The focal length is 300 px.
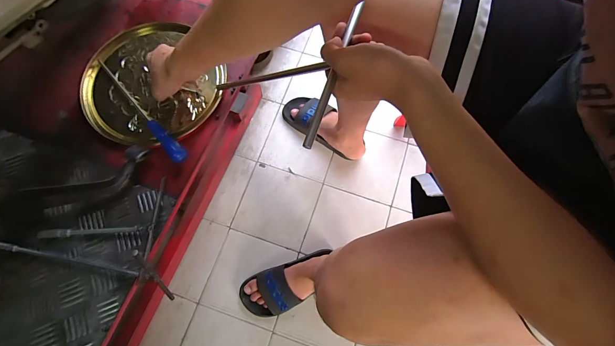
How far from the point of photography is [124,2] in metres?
0.648

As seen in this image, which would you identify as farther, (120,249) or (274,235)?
(274,235)

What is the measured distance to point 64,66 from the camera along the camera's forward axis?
1.896ft

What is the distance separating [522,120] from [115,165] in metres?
0.619

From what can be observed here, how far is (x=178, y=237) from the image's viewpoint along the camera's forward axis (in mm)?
748

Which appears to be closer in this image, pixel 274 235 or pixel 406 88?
pixel 406 88

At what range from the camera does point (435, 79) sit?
26.6 centimetres

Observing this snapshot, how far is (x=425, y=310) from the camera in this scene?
251 millimetres

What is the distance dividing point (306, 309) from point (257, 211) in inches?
10.99

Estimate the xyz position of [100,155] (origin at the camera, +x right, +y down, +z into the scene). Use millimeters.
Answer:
(-364, -31, 529)

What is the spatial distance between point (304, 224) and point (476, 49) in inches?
22.74

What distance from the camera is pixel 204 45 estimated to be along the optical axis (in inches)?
14.13

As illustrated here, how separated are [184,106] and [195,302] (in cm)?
49.8

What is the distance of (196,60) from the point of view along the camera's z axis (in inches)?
15.56

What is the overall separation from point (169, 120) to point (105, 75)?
0.167 m

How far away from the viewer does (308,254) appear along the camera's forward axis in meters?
0.792

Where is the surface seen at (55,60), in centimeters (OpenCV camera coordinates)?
(-48.3, -21.6, 57.8)

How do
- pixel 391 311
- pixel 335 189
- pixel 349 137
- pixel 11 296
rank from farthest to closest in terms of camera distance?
pixel 335 189 → pixel 349 137 → pixel 11 296 → pixel 391 311

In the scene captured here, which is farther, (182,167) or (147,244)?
(182,167)

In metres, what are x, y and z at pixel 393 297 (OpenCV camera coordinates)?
(0.072, 0.105, 0.256)

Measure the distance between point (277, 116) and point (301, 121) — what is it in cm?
9.9

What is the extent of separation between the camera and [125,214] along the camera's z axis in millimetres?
494

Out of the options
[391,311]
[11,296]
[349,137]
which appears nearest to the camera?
[391,311]
